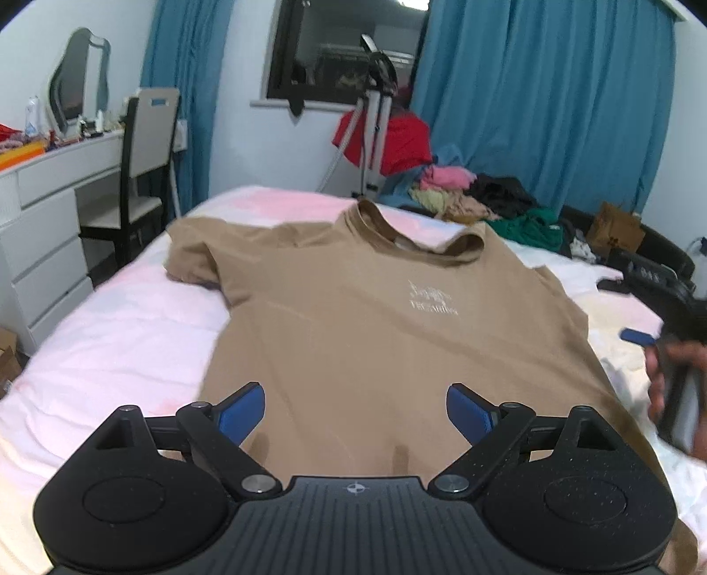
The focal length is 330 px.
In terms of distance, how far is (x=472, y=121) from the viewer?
135.2cm

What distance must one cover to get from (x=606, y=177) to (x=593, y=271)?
52.87 inches

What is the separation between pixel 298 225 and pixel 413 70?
1.461 m

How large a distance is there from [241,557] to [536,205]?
1580 millimetres

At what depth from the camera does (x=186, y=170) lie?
5.219 ft

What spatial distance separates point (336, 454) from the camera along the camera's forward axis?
21.2cm

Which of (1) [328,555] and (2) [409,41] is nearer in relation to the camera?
(1) [328,555]

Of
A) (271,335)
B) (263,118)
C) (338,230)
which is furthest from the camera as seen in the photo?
(263,118)

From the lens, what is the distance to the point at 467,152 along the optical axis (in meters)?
1.438

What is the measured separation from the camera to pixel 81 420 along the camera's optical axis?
0.182 metres

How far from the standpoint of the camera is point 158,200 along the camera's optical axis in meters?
1.301

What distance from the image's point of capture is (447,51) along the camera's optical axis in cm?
115.8

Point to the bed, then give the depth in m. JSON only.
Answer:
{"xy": [110, 354], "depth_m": 0.247}

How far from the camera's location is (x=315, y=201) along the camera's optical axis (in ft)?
2.091

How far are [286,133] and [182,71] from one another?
0.745 meters

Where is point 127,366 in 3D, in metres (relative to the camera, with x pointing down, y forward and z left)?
(0.054, 0.241, 0.204)

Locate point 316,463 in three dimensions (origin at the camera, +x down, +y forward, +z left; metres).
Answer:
(0.106, 0.203, 0.026)

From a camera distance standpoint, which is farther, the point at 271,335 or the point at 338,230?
the point at 338,230
